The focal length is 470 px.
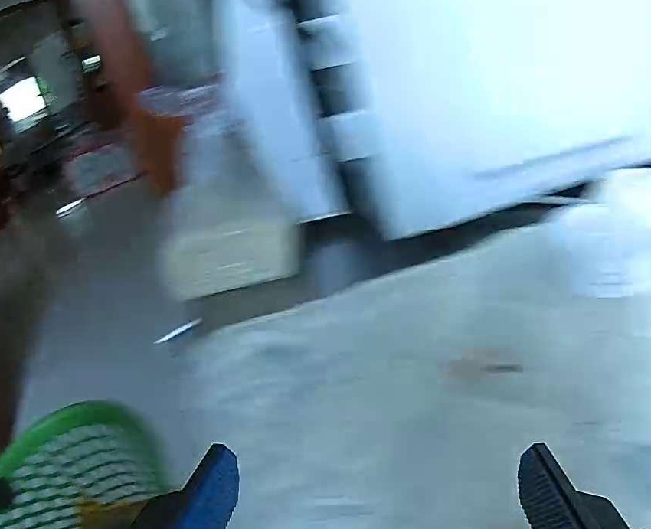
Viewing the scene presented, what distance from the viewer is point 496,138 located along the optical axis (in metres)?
0.330

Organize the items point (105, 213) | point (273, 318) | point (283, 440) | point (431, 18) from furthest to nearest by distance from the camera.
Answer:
point (105, 213)
point (273, 318)
point (431, 18)
point (283, 440)

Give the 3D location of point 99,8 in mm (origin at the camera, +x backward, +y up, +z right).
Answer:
(-843, 578, -506)

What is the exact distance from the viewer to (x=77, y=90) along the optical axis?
4315mm

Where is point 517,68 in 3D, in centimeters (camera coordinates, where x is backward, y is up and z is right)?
(-30.3, 14.7, 13.4)

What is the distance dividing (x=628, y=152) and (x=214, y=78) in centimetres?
79.4

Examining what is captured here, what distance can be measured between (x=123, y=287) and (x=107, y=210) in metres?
1.420

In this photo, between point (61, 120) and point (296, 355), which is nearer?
point (296, 355)

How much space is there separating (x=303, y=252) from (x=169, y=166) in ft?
2.599

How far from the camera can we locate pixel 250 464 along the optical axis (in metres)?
0.235

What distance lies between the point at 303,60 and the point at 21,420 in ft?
6.223

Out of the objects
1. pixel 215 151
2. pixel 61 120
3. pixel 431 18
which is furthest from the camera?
pixel 61 120

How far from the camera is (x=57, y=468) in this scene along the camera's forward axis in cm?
43.1

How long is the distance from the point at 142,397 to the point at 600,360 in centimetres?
150.2

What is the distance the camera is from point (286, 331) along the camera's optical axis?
12.46 inches

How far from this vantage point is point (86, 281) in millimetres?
2381

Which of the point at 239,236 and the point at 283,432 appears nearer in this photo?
the point at 283,432

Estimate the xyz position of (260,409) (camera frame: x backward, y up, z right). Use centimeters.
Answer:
(-26.6, -8.4, -3.9)

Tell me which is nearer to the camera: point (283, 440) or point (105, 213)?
point (283, 440)

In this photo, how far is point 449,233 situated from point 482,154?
71 mm

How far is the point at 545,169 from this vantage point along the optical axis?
35.2 centimetres

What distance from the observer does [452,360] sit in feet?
0.842

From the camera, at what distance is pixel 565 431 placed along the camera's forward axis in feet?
0.648
